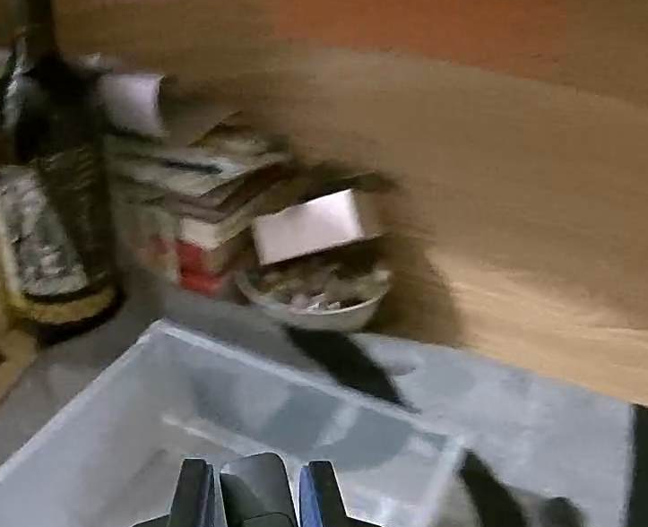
Input: please estimate depth for the point at (454, 270)
[A] 16.7 in [B] 30.1 in
Output: A
Input: please estimate depth for the point at (488, 272)
[A] 71.7 in [B] 34.2 in [C] 16.3 in
Output: C
Input: please estimate depth for the point at (99, 93)
[A] 21.6 in [B] 37.3 in [C] 12.5 in
Output: C
Input: please estimate depth for the point at (357, 109)
[A] 90.5 in [B] 15.9 in [C] 50.7 in [D] 28.4 in
Output: B
